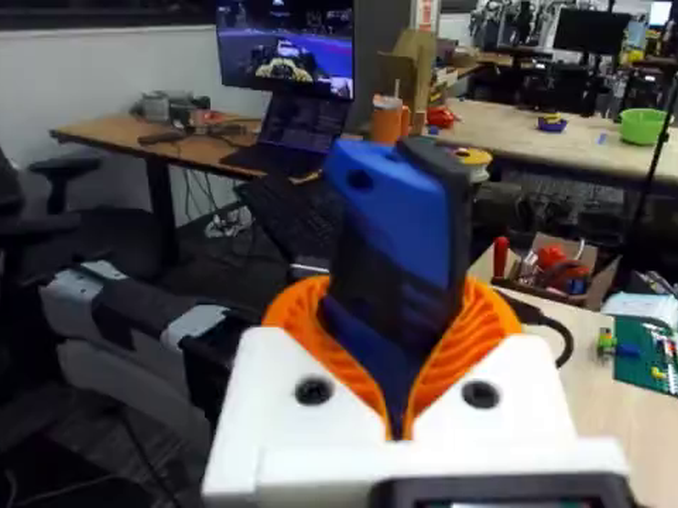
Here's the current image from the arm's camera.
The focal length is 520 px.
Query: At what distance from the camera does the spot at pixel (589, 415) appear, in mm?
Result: 609 millimetres.
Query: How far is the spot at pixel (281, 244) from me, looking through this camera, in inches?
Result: 40.2 inches.
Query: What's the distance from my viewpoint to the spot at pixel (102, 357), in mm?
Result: 483 millimetres.
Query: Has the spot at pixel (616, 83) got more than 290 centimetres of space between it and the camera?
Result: Yes.
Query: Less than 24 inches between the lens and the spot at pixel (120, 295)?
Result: Yes.
